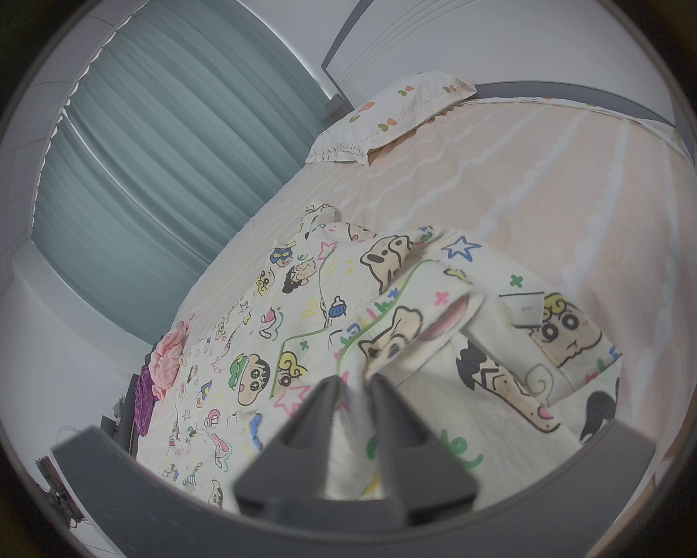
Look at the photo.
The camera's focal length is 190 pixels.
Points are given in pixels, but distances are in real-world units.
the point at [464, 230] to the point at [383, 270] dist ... 3.1 inches
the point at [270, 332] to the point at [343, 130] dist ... 19.0 inches
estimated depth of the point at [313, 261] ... 9.2 inches
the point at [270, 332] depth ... 8.1 inches
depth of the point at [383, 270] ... 5.2 inches
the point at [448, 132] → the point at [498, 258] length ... 12.2 inches
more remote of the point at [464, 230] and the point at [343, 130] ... The point at [343, 130]
